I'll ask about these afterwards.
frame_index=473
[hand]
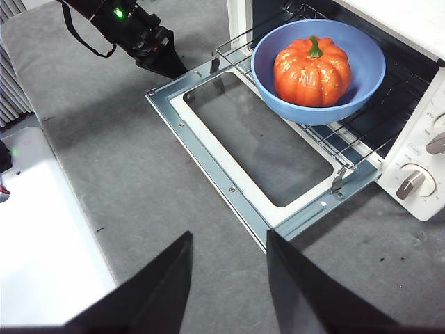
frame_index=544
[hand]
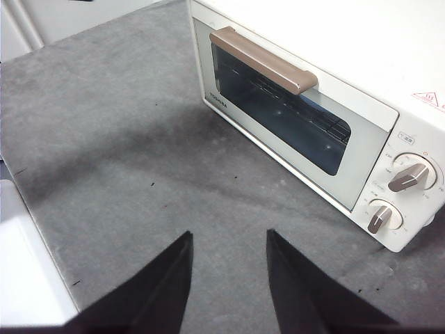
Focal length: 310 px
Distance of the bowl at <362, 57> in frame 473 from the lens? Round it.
About 35cm.
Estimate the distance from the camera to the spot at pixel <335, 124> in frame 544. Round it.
About 31cm.
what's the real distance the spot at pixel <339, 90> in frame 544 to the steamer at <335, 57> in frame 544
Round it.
About 3cm.
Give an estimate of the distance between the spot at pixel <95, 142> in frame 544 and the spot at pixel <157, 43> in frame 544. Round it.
About 30cm.
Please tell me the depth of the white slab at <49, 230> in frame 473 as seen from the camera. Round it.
About 40cm.
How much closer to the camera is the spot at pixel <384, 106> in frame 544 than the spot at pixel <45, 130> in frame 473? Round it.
23cm.
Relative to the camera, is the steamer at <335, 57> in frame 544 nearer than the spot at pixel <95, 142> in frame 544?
Yes.
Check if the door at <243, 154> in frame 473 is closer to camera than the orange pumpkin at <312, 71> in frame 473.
No.
